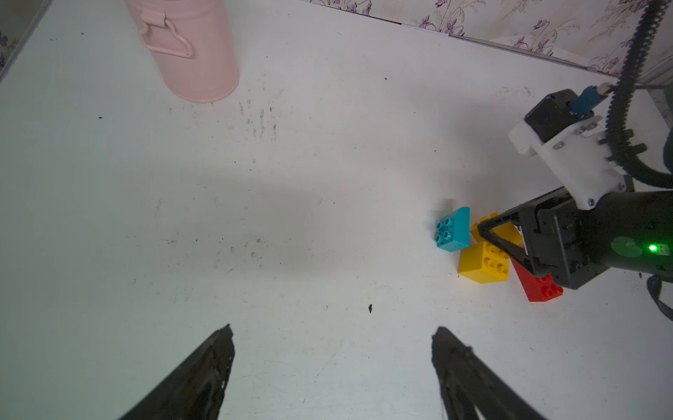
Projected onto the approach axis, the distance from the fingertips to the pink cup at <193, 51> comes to 22 cm.
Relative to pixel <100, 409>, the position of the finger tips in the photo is higher.
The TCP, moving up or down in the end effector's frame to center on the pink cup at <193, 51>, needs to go 11 cm up.
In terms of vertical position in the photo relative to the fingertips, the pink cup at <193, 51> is further up.
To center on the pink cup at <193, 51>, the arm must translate left.
